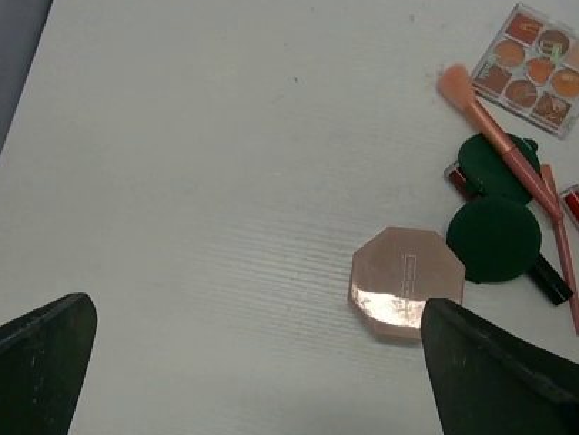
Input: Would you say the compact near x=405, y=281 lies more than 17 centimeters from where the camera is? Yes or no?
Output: yes
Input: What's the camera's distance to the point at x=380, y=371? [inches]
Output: 12.9 inches
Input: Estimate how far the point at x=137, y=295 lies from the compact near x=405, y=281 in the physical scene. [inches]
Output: 6.6 inches
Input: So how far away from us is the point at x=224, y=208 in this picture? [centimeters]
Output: 36.3 centimeters
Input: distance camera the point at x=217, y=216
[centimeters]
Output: 36.2 centimeters
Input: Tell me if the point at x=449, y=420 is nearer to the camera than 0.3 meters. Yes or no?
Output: yes
